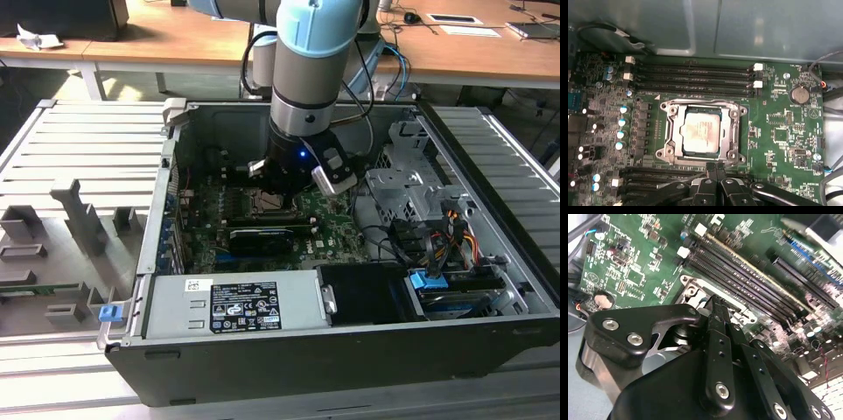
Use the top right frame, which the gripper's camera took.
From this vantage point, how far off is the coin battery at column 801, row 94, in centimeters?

It's about 19.9 centimeters away.

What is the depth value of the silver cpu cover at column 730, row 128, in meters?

The depth is 0.193 meters.

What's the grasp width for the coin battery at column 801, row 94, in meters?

Probably around 0.023 meters.

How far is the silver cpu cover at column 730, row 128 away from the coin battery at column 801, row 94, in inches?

About 3.7 inches.

